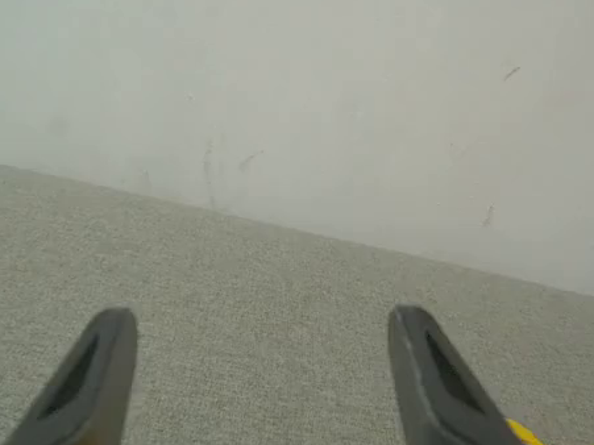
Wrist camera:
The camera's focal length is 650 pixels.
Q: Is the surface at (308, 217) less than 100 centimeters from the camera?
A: Yes
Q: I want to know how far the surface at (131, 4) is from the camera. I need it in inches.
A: From the lens, the surface at (131, 4) is about 21.5 inches away.
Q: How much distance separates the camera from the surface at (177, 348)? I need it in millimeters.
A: The estimated depth of the surface at (177, 348) from the camera is 302 millimeters.
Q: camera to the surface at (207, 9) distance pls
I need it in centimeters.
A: From where the picture was taken, the surface at (207, 9) is about 54.4 centimeters away.
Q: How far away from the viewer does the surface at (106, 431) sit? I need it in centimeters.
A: The surface at (106, 431) has a depth from the camera of 8.2 centimeters.
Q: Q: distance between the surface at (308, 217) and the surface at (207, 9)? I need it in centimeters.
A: The estimated distance from the surface at (207, 9) to the surface at (308, 217) is 21.0 centimeters.
